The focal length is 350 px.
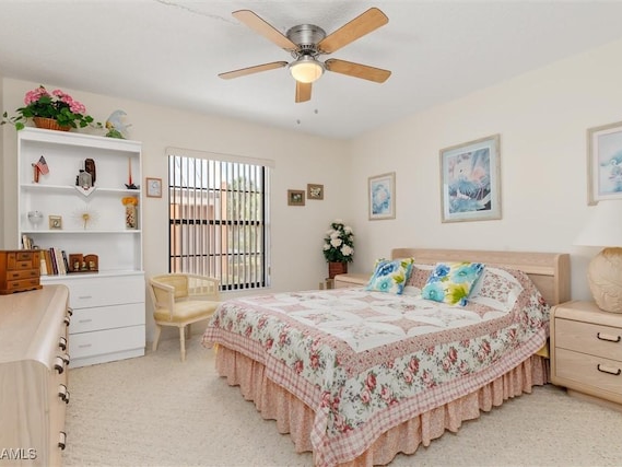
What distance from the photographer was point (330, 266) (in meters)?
4.98

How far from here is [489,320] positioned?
2360mm

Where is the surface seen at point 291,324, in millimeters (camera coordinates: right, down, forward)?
(-122, 561, 2166)

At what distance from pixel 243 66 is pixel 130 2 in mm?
973

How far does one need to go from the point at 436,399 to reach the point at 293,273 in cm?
311

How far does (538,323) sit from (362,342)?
5.57 feet

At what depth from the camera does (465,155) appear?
3675 mm

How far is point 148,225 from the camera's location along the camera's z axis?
387 cm

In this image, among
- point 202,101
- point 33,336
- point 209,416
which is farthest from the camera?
point 202,101

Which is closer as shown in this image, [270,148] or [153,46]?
[153,46]

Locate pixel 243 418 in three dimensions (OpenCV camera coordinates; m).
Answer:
(-0.44, 1.21, 2.28)

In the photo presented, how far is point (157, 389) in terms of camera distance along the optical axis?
2.69m

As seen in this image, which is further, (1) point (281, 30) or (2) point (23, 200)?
(2) point (23, 200)

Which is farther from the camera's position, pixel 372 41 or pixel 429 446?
pixel 372 41

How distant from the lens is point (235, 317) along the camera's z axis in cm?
264

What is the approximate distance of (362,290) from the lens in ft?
11.1

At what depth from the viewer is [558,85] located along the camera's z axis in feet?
9.76

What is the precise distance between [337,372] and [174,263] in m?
2.98

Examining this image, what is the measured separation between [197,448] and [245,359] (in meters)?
0.70

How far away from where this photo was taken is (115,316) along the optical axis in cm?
328

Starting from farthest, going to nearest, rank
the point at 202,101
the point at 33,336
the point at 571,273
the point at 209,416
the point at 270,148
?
the point at 270,148
the point at 202,101
the point at 571,273
the point at 209,416
the point at 33,336

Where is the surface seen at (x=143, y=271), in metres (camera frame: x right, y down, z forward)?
(-1.68, 0.38, 3.51)

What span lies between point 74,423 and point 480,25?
373 cm
